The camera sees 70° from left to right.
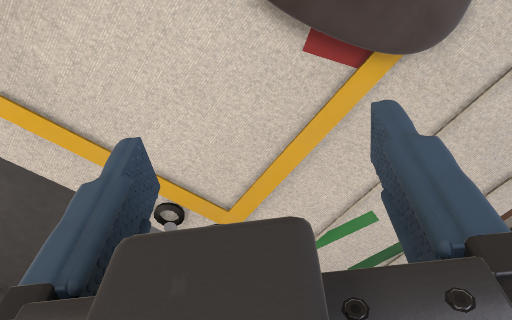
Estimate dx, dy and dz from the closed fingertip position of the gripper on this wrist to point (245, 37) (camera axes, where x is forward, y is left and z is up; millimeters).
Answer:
(155, 10, 99)

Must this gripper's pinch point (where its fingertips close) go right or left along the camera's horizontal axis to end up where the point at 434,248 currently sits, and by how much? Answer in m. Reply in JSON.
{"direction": "right", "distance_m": 0.042}

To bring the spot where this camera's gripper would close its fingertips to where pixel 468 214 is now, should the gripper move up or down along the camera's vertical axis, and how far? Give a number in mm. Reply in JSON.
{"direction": "down", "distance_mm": 19}

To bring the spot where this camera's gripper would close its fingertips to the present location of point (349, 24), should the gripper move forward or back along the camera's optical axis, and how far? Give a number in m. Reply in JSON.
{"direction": "forward", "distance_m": 0.129}

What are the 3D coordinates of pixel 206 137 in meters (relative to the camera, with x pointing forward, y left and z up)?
(0.371, 0.050, 0.023)

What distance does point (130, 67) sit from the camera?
32.9 cm

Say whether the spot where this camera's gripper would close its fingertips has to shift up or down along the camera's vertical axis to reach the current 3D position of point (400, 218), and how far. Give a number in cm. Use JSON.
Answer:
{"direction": "down", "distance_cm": 2.5}

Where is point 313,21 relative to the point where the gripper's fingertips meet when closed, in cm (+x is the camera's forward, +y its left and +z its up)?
(12.9, -4.4, 10.3)

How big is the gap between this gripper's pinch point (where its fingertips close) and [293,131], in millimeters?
213

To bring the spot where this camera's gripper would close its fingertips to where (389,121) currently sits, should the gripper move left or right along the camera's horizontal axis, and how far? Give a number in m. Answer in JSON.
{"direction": "right", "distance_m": 0.047}

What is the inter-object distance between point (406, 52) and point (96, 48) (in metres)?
0.263

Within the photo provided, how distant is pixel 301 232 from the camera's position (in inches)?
2.09

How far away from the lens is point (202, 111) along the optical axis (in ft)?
1.162

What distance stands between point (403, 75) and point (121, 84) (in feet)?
0.844

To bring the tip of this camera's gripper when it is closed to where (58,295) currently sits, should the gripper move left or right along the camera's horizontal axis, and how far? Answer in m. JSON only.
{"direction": "left", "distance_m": 0.052}

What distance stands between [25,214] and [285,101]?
4.983ft

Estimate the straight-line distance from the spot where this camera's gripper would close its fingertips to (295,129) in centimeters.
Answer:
21.2

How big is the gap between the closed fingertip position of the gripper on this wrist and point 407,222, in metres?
0.068

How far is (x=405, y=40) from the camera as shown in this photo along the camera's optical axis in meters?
0.295

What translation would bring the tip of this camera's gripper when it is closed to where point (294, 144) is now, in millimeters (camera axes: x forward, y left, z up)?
(212, -38, 10)
